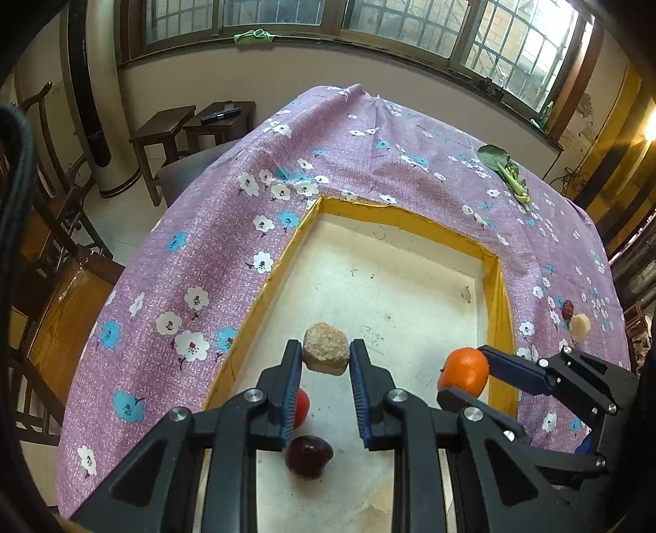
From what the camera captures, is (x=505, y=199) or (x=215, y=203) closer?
(x=215, y=203)

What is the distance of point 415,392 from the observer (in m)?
0.167

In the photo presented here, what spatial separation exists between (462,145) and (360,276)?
48.1 centimetres

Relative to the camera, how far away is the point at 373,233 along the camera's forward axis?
23.5 cm

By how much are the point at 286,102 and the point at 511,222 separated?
48.19 inches

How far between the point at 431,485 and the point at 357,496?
124 mm

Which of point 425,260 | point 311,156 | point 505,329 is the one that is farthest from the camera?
point 311,156

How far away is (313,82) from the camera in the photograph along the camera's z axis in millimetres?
943

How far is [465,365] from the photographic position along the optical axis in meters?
0.119

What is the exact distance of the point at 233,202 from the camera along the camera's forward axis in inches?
7.90

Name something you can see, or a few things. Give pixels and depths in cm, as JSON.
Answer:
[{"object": "tan chunk", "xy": [326, 347], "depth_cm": 11.4}]

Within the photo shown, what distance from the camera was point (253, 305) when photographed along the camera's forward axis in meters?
0.147

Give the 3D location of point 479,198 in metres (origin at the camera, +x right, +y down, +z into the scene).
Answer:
(0.251, -0.135, 0.334)

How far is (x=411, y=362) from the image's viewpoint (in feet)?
0.593

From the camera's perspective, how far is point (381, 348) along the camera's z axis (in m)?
0.184

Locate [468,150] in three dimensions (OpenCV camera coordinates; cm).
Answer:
(32.6, -29.8, 44.1)

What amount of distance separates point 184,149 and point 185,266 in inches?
51.61

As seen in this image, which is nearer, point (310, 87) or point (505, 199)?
point (505, 199)
